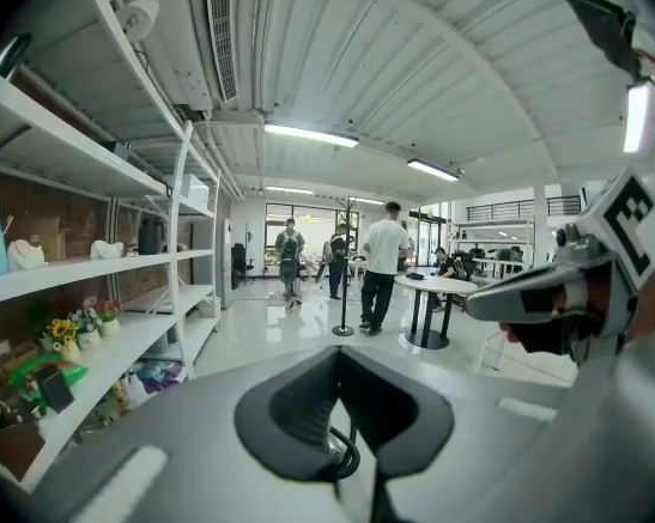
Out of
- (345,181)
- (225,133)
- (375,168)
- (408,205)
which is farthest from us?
(408,205)

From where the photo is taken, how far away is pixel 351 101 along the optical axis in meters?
1.729

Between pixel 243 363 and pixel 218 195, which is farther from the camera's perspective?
pixel 218 195

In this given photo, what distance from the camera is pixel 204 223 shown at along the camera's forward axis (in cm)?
252.4

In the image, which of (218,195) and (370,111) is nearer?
(370,111)

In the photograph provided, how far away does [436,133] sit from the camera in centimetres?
204.3

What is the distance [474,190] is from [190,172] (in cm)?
538.0

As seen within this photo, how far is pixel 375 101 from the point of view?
168.5 centimetres

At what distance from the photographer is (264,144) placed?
269.1 cm

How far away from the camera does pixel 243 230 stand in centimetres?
518.0

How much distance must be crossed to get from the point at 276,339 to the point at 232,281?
273.6cm

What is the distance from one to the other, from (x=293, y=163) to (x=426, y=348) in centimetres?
396.1

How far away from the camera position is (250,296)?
3619 millimetres

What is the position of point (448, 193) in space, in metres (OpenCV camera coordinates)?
(3.275, -1.890, 4.181)

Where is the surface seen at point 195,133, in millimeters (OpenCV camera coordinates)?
(-1627, -1557, 1691)

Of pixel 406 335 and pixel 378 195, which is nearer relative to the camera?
pixel 406 335

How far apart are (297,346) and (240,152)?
3488mm

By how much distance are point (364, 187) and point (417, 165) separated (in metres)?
2.051

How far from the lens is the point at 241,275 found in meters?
4.967

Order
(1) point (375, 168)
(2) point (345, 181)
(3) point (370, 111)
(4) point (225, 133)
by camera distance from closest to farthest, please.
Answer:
(3) point (370, 111), (4) point (225, 133), (1) point (375, 168), (2) point (345, 181)

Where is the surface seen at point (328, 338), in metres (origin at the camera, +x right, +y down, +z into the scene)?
(0.007, 0.901, 2.031)

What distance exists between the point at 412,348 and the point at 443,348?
0.376 meters

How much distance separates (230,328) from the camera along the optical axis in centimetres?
211.6
